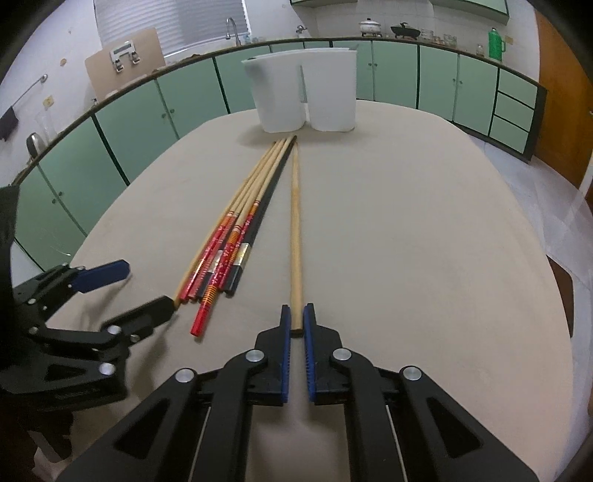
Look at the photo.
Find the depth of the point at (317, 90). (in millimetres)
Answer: about 236mm
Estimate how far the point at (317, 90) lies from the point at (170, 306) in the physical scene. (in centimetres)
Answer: about 29cm
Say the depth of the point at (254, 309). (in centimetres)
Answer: about 13cm
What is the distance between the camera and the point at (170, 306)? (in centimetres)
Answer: about 12cm
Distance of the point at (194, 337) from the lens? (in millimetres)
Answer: about 123mm
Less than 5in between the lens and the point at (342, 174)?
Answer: no
